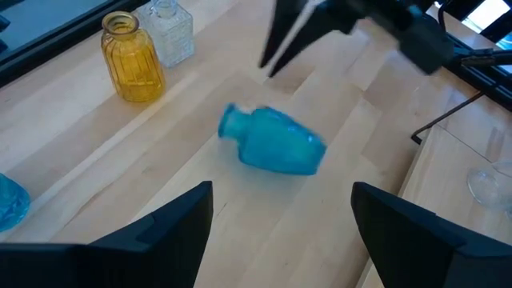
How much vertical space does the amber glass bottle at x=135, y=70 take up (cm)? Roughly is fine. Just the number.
11

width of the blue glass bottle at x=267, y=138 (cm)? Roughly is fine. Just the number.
7

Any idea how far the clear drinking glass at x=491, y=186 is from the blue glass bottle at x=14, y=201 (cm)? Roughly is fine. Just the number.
60

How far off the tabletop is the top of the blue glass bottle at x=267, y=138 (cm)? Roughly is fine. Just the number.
9

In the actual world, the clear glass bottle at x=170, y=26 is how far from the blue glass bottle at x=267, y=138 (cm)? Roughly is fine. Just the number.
20

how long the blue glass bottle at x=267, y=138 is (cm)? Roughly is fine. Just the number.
12

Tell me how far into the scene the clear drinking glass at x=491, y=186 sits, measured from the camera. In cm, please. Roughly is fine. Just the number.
37

